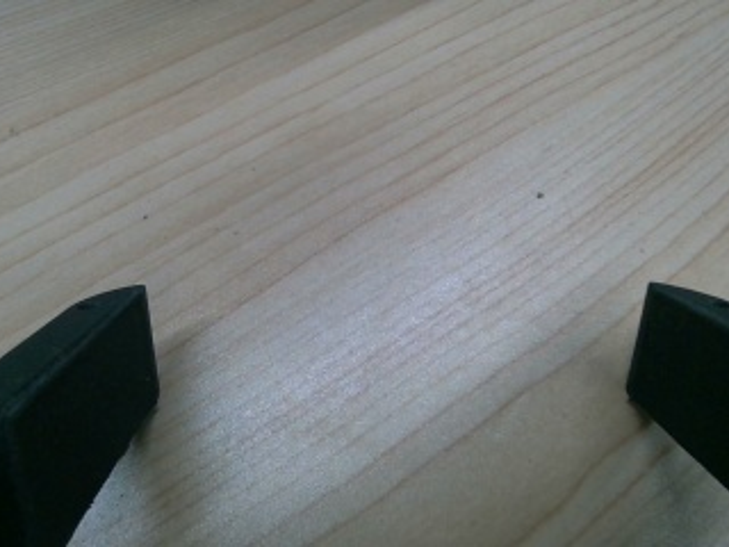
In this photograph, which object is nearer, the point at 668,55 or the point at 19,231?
the point at 19,231

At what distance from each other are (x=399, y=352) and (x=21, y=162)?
11.2 cm

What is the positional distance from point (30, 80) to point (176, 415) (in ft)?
0.38

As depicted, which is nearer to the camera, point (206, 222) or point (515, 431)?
point (515, 431)

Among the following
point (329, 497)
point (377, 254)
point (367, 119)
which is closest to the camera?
point (329, 497)

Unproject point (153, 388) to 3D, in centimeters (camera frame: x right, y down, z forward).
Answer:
(-4.0, 2.2, 9.1)

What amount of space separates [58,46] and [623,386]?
0.599 ft

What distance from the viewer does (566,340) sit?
10.7cm

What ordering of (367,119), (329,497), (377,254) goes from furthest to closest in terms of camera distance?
(367,119) → (377,254) → (329,497)

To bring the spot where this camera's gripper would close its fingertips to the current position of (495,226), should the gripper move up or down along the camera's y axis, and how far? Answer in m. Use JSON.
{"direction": "up", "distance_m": 0.019}

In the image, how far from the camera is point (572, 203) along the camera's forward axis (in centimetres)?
12.5

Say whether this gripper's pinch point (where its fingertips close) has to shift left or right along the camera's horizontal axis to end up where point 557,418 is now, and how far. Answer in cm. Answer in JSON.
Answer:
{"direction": "right", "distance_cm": 3.5}

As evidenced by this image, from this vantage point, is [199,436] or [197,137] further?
[197,137]

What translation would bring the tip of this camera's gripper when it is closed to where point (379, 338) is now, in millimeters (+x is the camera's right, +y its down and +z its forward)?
(0, 6, -7)

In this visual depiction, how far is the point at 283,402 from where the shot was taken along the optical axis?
0.10m

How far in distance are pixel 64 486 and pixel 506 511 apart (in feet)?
0.24

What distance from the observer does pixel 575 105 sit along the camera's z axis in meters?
0.14

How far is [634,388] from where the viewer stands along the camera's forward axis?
100 mm

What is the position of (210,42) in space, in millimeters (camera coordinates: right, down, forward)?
(-48, -72, 151)

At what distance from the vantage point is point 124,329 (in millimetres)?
75

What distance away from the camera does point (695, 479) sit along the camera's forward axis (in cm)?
9.5

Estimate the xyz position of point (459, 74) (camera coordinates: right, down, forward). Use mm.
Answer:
(27, -58, 146)

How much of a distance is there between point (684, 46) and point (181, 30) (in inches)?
6.12

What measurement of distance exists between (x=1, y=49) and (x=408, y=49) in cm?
12.8

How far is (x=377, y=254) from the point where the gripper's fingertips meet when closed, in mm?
12

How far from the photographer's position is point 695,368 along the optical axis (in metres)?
0.08

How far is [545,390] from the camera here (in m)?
0.10
